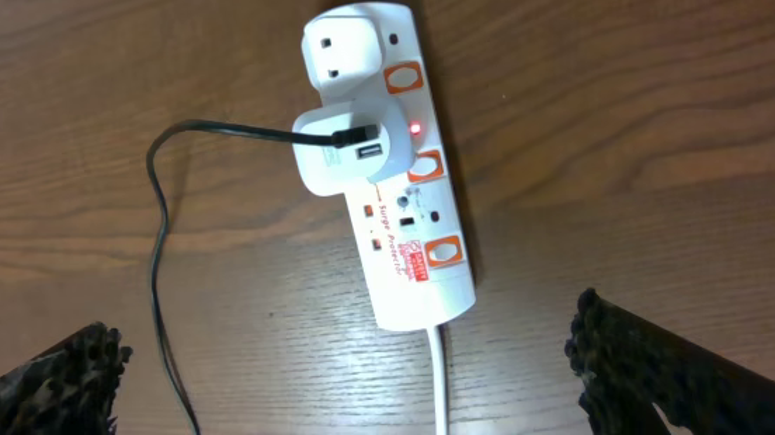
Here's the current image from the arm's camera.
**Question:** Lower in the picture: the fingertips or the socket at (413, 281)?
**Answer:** the fingertips

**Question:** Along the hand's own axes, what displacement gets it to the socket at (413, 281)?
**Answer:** right by 5.3 centimeters, down by 10.5 centimeters, forward by 16.3 centimeters

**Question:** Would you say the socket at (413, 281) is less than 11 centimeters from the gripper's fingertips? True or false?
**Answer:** false

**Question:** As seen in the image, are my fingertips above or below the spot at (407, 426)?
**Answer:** above

